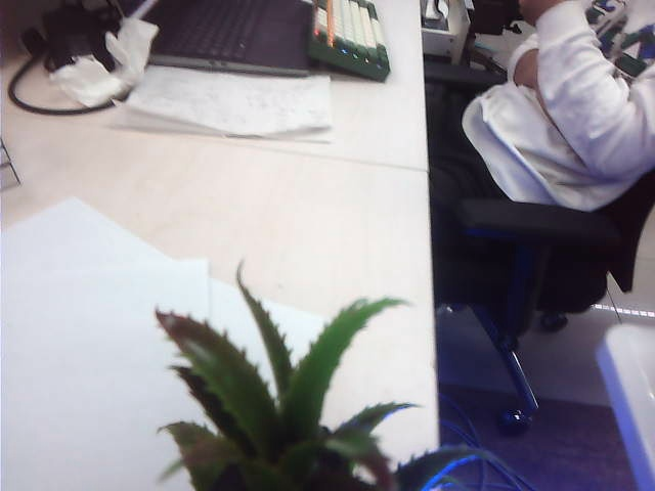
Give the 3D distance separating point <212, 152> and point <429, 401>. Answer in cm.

Around 37 cm.

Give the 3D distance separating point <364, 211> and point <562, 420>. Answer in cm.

Around 95 cm.

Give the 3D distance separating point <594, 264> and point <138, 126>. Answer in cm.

Around 74 cm.

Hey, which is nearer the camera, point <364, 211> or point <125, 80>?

That would be point <364, 211>.

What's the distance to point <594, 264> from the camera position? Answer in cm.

Its depth is about 80 cm.

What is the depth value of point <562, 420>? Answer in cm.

I'd say 113 cm.

